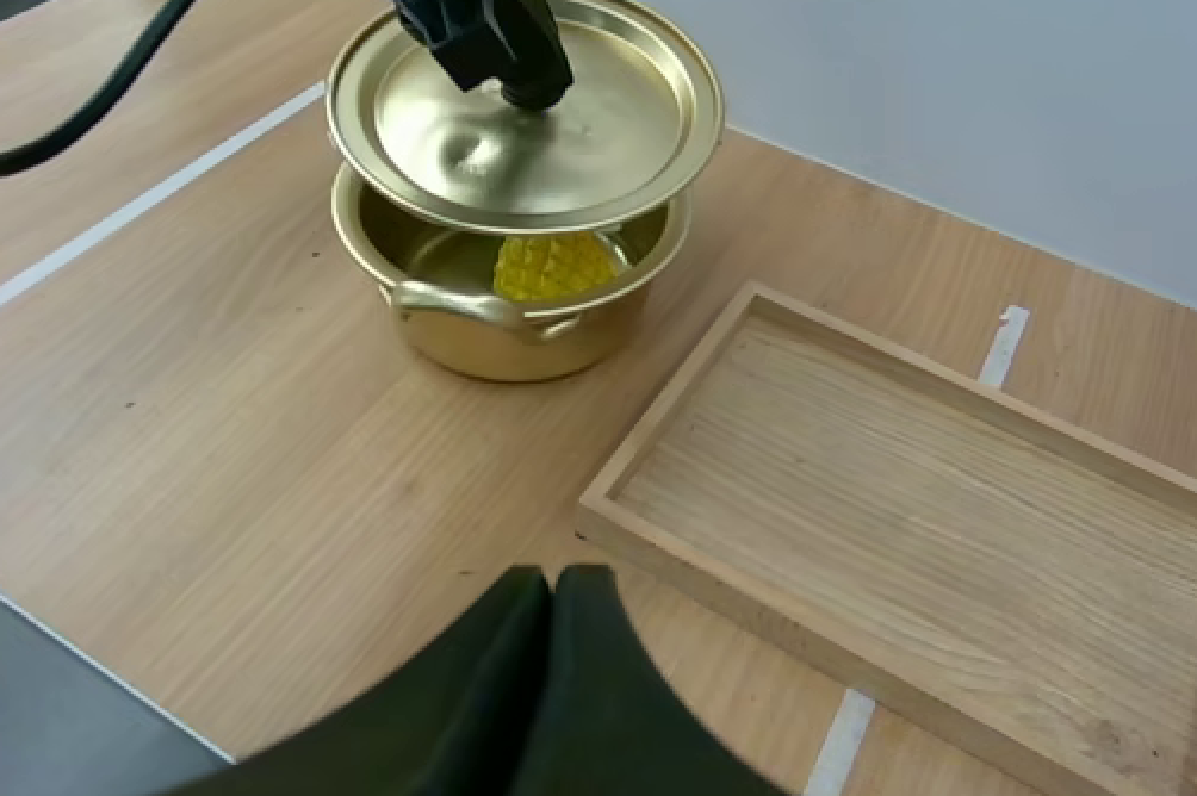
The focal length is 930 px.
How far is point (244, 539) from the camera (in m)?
0.376
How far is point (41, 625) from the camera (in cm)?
34.7
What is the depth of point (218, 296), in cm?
46.5
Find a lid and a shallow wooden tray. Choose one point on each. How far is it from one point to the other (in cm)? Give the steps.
Lid: at (482, 165), depth ≈ 38.2 cm
Shallow wooden tray: at (1002, 573), depth ≈ 38.6 cm
Gap across the image ≈ 27.5 cm
Depth gap = 38.6 - 38.2 = 0.4 cm
Total distance = sqrt(gap across the image^2 + depth gap^2) = sqrt(27.5^2 + 0.4^2) = 27.5 cm
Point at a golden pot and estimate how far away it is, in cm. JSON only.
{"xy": [585, 332], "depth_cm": 41.5}
